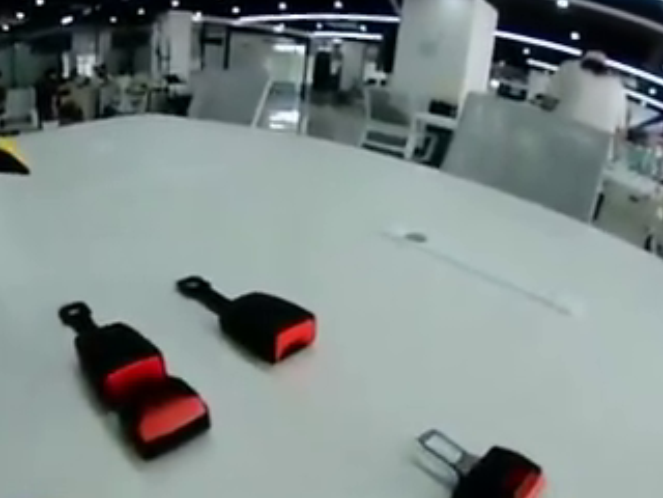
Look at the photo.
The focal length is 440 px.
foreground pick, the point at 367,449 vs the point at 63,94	the point at 367,449
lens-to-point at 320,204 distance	739 mm
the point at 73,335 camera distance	320 mm
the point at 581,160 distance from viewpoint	1031 mm
